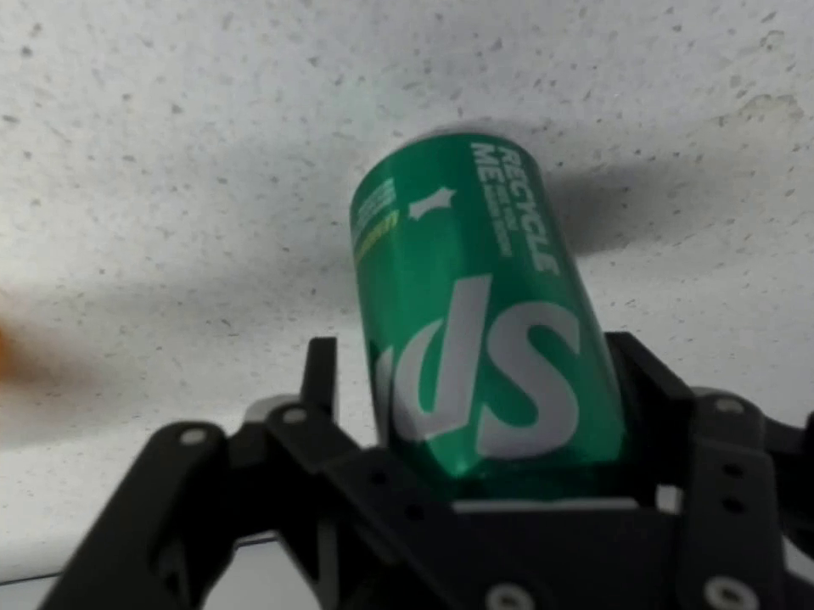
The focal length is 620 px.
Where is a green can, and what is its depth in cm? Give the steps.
Location: (467, 227)
Endpoints: (365, 337), (591, 305)
Size in the image = √((591 − 365)² + (337 − 305)²) = 228 px
Physical size ≈ 5.3 cm
Distance from the camera = focal length × physical size / size in the image = 620 × 5.3 / 228 = 14.4 cm
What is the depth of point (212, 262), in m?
0.200
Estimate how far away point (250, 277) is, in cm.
20.8
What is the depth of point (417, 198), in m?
0.151
